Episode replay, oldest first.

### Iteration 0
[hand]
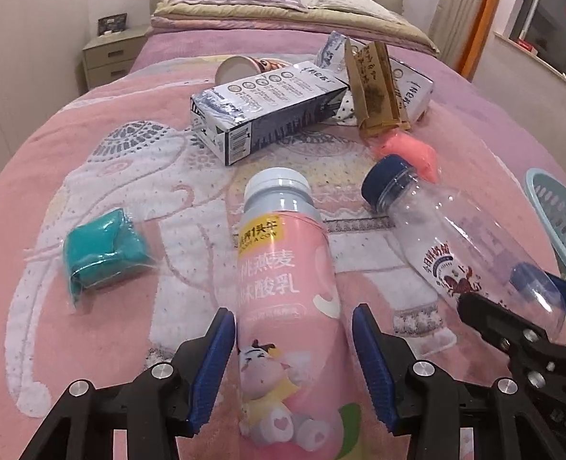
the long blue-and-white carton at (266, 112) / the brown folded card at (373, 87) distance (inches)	4
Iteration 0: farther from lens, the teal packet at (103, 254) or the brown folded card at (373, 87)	brown folded card
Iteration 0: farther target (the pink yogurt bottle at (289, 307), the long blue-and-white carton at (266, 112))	long blue-and-white carton

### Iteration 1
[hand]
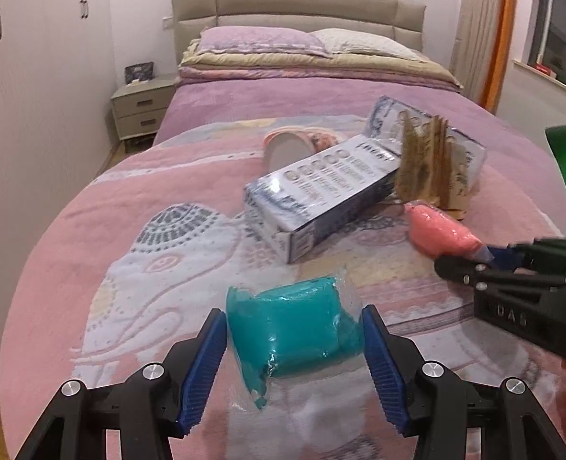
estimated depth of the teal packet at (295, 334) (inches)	4
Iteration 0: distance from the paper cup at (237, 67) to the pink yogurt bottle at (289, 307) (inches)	9
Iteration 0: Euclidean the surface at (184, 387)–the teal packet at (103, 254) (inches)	4
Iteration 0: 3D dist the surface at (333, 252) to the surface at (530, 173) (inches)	16
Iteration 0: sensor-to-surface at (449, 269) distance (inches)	6
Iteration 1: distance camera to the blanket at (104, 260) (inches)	8
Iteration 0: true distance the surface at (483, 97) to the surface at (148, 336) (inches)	66
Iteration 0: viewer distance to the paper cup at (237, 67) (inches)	10
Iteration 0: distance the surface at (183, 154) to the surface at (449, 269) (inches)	8
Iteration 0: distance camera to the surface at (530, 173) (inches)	13
